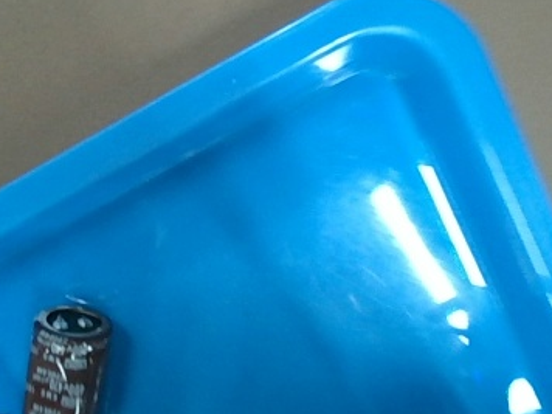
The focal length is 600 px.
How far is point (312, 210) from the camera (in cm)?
23.0
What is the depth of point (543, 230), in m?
0.195
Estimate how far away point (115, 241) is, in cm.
23.7
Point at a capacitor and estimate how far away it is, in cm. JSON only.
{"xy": [64, 388], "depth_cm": 22.4}
